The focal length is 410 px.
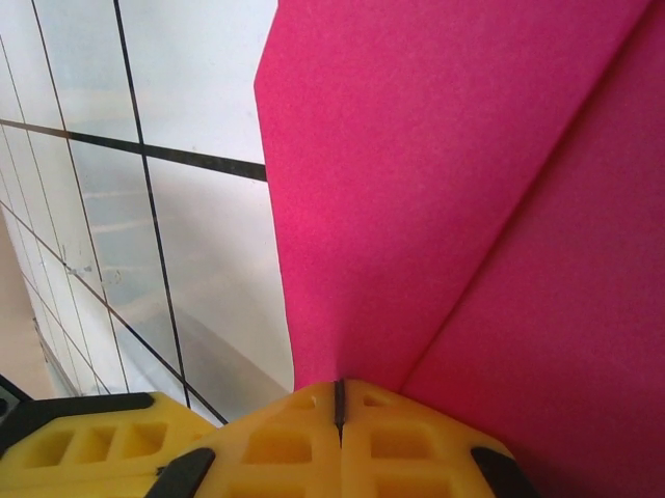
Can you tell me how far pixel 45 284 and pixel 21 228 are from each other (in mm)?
71

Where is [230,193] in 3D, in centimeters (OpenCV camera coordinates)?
(-2.7, -1.6, 10.9)

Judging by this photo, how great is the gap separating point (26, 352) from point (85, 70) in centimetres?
63.6

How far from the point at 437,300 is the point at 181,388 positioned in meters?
0.155

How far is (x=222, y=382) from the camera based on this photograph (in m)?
0.148

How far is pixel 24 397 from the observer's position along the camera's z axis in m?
0.139

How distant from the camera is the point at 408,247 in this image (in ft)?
0.230

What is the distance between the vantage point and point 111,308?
0.242 metres

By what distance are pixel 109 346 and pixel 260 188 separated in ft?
0.759

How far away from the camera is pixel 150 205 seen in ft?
0.501

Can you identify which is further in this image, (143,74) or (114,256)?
(114,256)

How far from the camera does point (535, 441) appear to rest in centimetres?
6.3

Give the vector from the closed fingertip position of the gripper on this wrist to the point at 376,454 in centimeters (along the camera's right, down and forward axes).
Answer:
(0.6, 0.1, -2.2)

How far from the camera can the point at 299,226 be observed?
89 millimetres

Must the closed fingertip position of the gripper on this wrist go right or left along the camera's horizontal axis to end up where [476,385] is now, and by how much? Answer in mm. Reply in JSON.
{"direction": "right", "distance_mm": 22}

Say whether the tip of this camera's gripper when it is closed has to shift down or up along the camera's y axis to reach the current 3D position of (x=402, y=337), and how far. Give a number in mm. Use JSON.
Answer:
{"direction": "up", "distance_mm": 19}

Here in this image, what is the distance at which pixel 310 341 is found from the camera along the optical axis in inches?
3.84

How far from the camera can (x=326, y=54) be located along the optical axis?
0.234 ft

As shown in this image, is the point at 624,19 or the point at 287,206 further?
the point at 287,206

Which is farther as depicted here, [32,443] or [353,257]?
[32,443]

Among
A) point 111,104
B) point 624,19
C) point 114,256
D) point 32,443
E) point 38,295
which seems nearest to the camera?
point 624,19

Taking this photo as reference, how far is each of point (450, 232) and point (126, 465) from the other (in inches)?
3.60

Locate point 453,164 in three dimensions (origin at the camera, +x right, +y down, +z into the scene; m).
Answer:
(0.018, -0.013, 0.060)

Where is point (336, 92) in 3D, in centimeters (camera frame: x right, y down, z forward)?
(0.1, -2.8, 7.2)

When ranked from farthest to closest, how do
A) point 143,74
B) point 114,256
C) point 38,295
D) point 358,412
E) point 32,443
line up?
point 38,295, point 114,256, point 143,74, point 32,443, point 358,412

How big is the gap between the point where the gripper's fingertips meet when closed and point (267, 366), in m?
0.034

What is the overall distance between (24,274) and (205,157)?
582 millimetres
